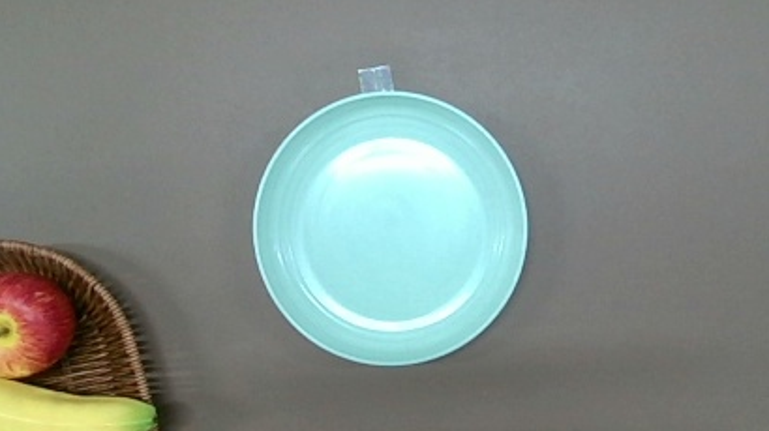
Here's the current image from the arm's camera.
Compared to 50 centimeters, is the pale green plate seen at [389, 229] wider?
No
Tell me the distance between the camera and the brown wicker basket seen at [117, 375]. (in centimeters)
55.0 centimeters
Tell me the distance between the camera and the pale green plate seen at [389, 229]. (in centimeters)
54.3 centimeters
